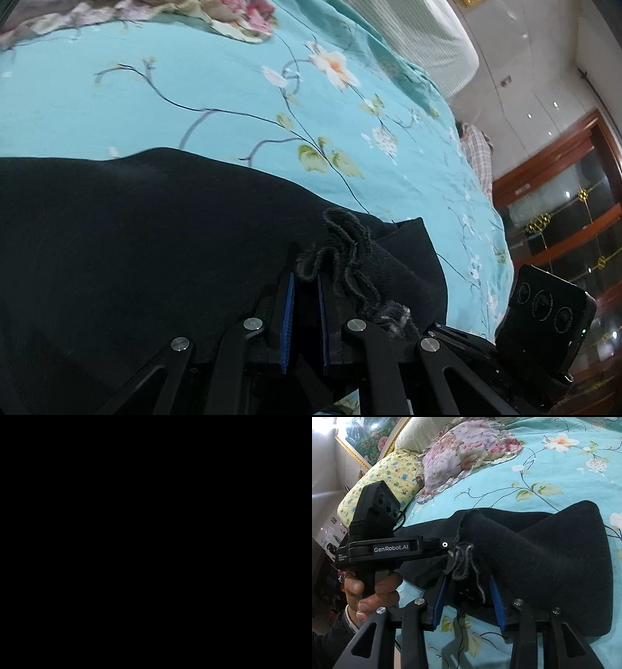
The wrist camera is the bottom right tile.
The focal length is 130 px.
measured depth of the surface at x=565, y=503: 0.139 m
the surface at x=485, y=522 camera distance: 0.134 m
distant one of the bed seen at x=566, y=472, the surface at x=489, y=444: The surface at x=489, y=444
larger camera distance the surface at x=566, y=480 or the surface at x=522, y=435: The surface at x=522, y=435
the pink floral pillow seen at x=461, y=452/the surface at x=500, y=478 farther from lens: The pink floral pillow seen at x=461, y=452
